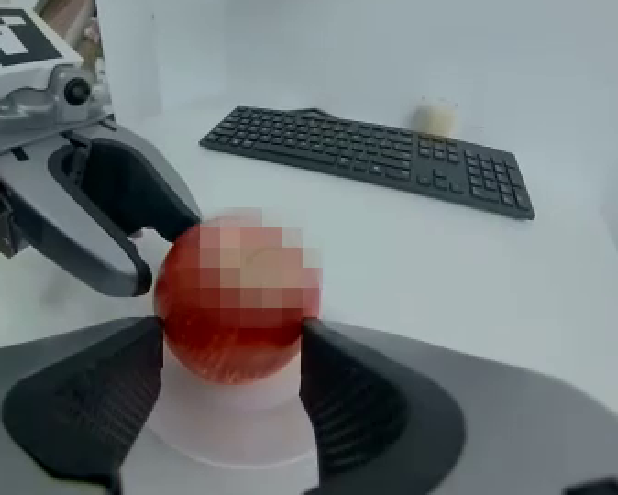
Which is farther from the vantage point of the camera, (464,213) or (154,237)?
(464,213)

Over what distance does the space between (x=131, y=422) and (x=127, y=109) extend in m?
0.888

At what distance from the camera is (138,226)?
0.544 ft

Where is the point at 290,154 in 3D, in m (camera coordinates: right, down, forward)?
(-0.020, -0.117, 0.343)

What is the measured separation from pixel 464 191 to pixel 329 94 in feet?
1.096

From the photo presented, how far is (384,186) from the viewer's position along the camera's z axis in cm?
33.3

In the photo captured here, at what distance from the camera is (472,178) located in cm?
32.9

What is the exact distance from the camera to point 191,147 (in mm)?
377

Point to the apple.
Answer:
(235,299)

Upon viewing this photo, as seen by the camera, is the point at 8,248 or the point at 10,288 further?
the point at 10,288

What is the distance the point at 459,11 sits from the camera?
321mm

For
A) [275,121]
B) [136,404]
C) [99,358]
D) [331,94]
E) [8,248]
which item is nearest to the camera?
[99,358]

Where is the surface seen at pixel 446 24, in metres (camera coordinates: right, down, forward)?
(0.236, -0.319, 0.341)

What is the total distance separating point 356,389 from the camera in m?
0.090

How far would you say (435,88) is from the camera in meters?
0.410

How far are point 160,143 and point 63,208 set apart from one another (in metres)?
0.352

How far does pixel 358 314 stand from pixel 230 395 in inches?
4.16

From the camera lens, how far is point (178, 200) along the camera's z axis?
0.152 meters
